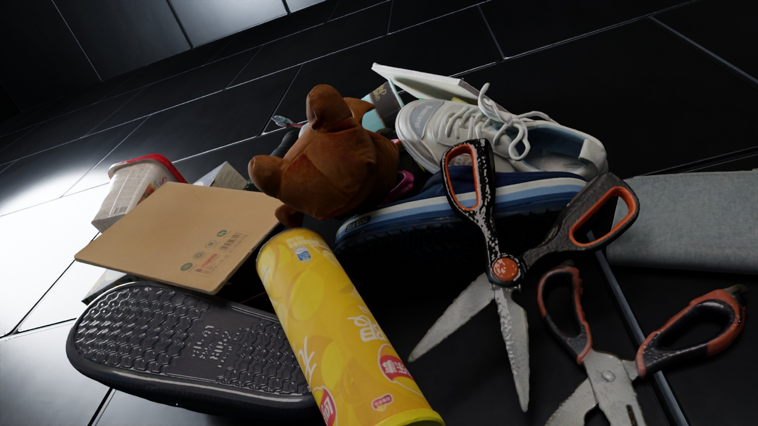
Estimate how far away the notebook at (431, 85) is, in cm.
76.9
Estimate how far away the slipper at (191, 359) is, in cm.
48.9
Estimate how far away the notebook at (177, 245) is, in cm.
57.8
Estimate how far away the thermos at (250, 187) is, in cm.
71.9
